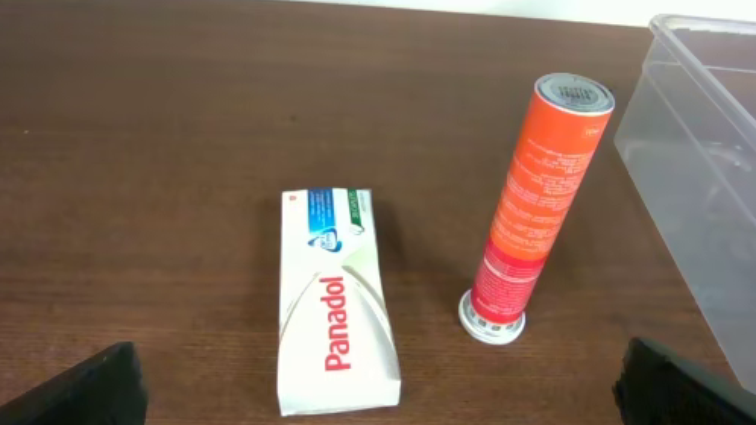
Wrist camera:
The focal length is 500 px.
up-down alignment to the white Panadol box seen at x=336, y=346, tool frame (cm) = down: 8
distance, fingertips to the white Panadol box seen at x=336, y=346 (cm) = 12
